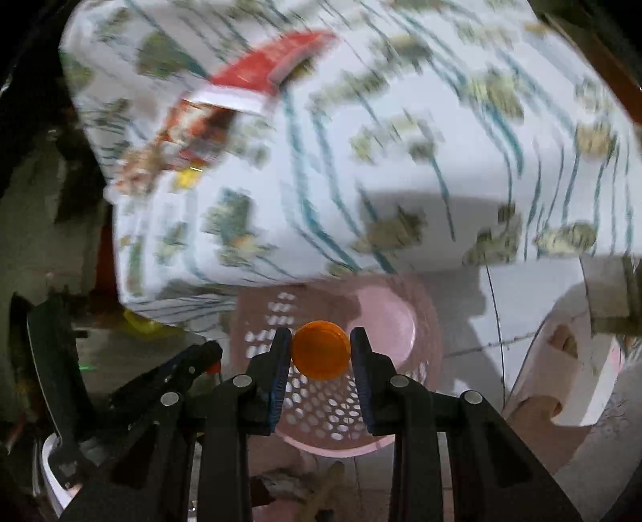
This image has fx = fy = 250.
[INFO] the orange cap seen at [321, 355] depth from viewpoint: 0.119 m
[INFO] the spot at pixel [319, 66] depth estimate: 0.140 m
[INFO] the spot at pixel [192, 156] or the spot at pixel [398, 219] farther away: The spot at pixel [192, 156]
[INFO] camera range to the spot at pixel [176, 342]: 0.498 m
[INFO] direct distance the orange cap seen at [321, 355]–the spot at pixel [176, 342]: 0.529 m
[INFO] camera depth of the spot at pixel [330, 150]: 0.120 m
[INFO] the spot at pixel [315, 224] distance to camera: 0.123 m
